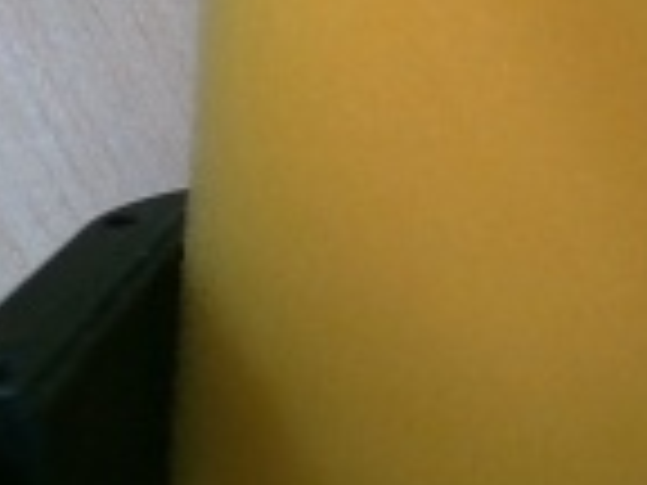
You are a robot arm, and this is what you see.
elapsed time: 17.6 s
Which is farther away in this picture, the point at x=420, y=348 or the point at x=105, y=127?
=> the point at x=105, y=127
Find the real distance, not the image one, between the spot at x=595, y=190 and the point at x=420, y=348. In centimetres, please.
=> 1.9 centimeters
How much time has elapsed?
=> 17.6 seconds
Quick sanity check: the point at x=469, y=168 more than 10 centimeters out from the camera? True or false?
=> false
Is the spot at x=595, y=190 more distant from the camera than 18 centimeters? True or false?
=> false
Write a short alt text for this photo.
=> A blurry close-up of a large yellow surface beside a dark object, with a pale grained surface behind.
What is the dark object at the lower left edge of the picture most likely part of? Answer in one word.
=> Gripper
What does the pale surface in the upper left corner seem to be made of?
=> It seems to be made of wood or a wood-look laminate.
